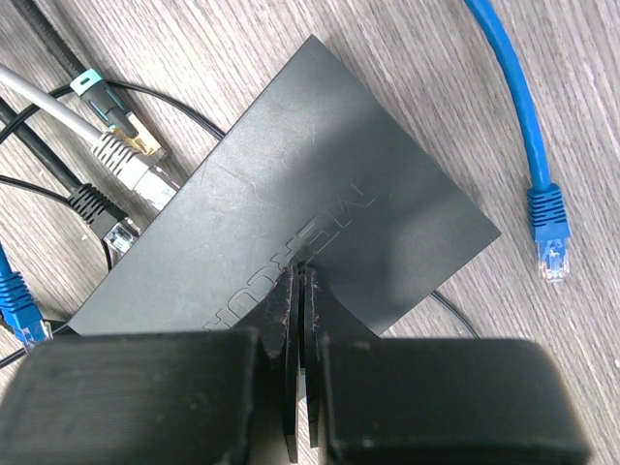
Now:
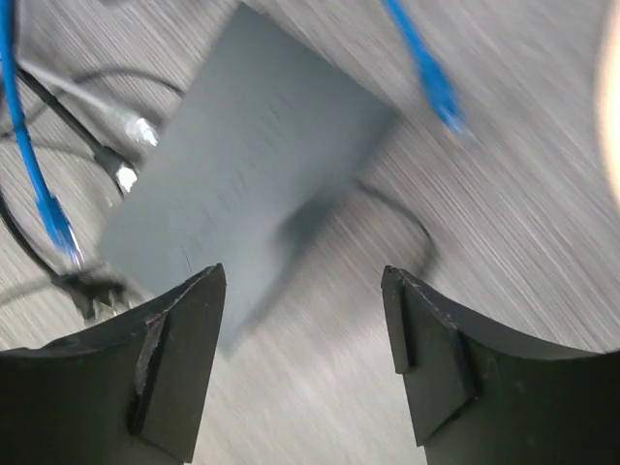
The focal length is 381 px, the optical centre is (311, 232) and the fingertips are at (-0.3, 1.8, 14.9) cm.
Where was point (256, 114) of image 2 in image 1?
[316, 196]
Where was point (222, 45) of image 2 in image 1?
[281, 84]
